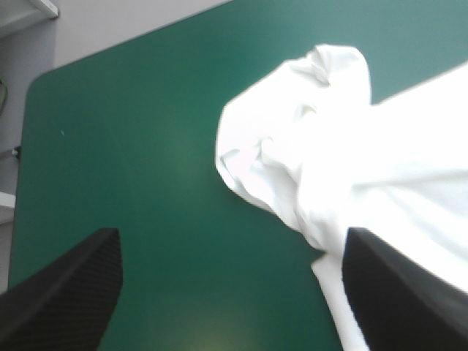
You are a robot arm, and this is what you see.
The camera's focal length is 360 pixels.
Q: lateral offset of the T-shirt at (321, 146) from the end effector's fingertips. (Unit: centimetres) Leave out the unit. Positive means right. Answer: 9.2
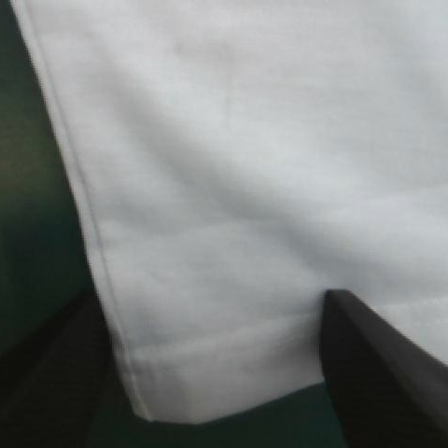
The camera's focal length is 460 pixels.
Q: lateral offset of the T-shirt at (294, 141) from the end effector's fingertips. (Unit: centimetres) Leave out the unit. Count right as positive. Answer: 1.7
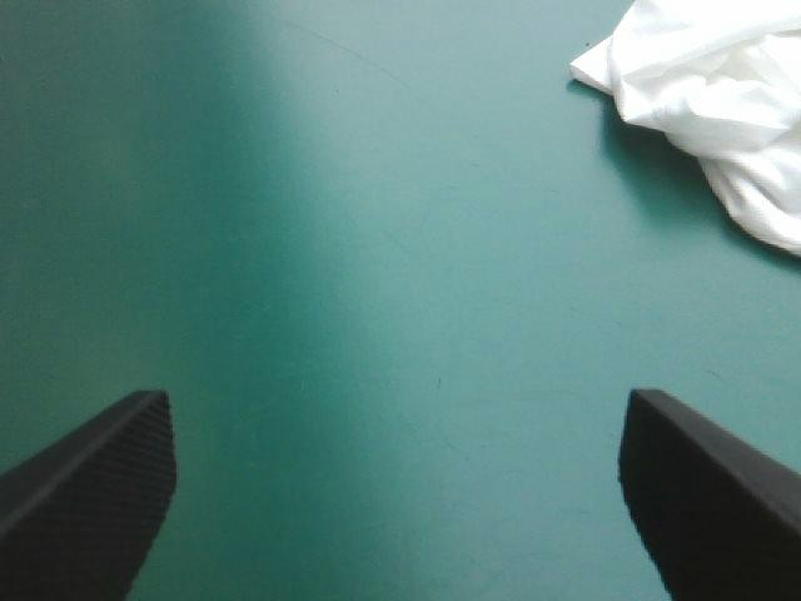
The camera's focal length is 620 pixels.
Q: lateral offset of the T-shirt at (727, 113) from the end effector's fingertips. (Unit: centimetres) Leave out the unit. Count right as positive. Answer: 16.3
